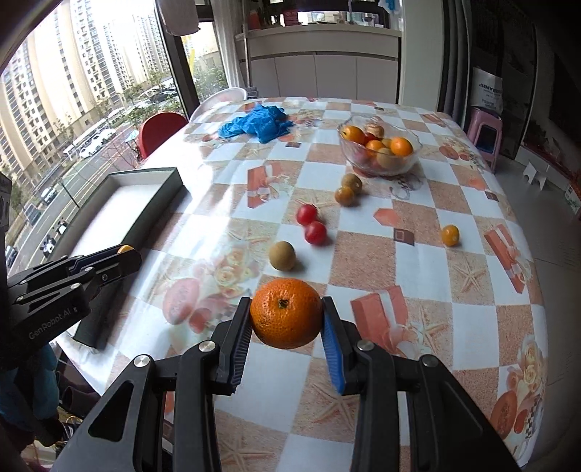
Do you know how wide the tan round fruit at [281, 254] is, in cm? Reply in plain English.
The physical width of the tan round fruit at [281, 254] comes out to 2.4 centimetres.
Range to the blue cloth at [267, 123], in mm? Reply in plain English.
From where the picture was taken, the blue cloth at [267, 123] is about 383 millimetres away.
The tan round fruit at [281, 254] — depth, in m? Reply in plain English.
The depth of the tan round fruit at [281, 254] is 0.198 metres.
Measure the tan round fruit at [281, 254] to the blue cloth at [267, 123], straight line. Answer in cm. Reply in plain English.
In the real scene, the tan round fruit at [281, 254] and the blue cloth at [267, 123] are separated by 30.9 centimetres, point to point.
